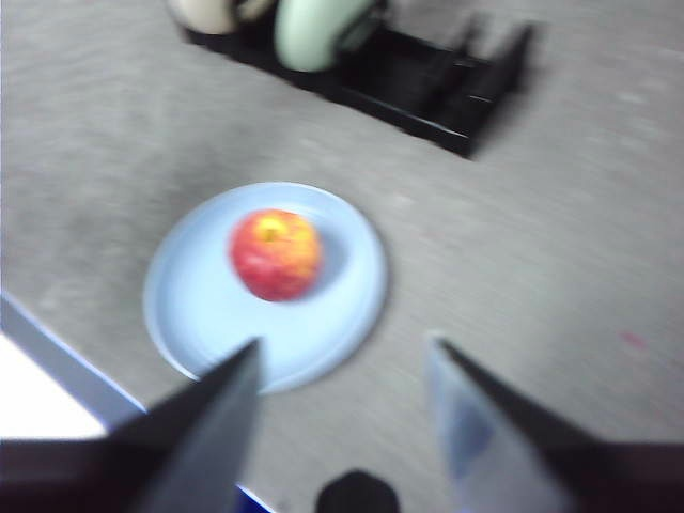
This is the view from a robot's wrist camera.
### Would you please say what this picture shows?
The picture shows a red and yellow apple on a light blue plate, seen from above with a gripper's jaws at the bottom edge.

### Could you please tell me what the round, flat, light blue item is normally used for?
Serving or holding food

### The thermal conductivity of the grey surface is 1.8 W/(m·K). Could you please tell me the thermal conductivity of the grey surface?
The thermal conductivity of the grey surface is 1.8 W/(m·K).

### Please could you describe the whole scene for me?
A red and yellow apple sits on a light blue plate on a mottled grey surface. A black rack or tray holding pale green and cream items is partly visible at the top. The blurry dark jaws of a gripper reach in from the bottom edge.

### Please tell me whether the spot at pixel (259, 234) or the spot at pixel (441, 299) is farther from the camera.
the spot at pixel (441, 299)

